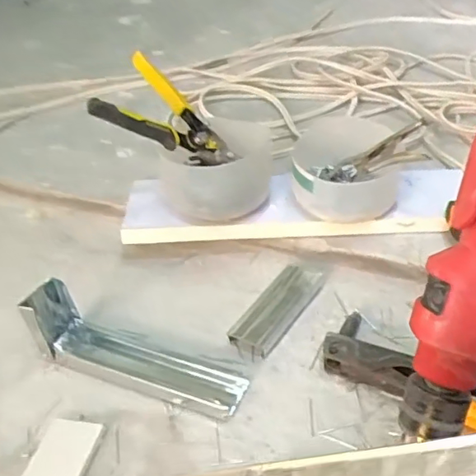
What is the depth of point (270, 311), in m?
0.650
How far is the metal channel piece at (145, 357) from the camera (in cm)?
58.3
